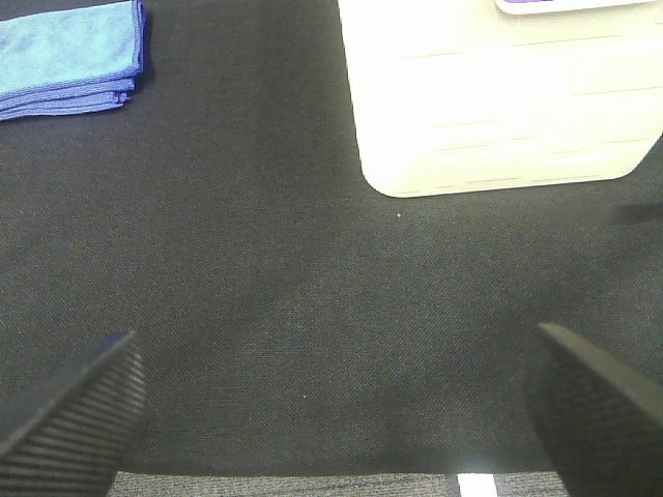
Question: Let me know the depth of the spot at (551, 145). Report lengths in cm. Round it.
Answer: 35 cm

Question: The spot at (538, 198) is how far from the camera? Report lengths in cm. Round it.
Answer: 40 cm

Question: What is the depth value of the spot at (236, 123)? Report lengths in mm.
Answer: 468 mm

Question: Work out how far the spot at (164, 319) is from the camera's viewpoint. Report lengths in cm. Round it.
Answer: 36 cm

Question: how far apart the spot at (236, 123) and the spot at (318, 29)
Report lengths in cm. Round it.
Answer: 15 cm

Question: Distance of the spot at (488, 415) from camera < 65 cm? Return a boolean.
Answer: true

